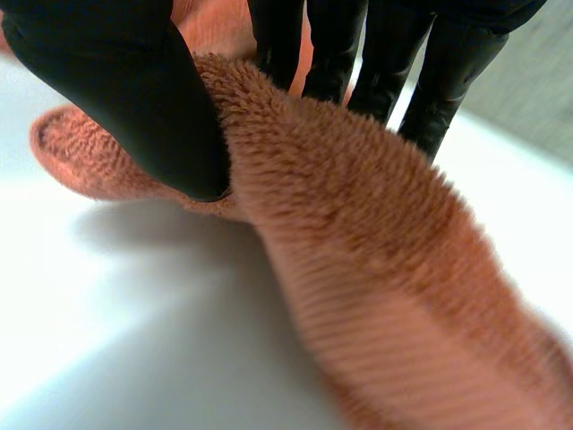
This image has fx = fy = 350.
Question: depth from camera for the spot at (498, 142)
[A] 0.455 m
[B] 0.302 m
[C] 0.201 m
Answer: [A] 0.455 m

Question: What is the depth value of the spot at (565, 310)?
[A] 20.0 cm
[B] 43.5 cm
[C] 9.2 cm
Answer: [A] 20.0 cm

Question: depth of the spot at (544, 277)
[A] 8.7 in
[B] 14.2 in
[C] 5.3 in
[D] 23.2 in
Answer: [A] 8.7 in

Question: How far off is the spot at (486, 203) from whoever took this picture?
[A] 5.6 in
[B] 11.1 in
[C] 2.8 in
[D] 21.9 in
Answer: [B] 11.1 in

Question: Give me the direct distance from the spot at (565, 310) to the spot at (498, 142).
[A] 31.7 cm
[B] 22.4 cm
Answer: [A] 31.7 cm

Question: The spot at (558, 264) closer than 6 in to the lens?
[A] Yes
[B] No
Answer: [B] No

